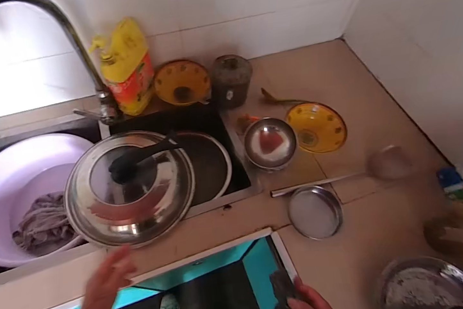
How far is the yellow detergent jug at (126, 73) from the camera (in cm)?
65.5
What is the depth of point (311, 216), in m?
0.602
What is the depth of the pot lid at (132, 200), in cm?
62.5
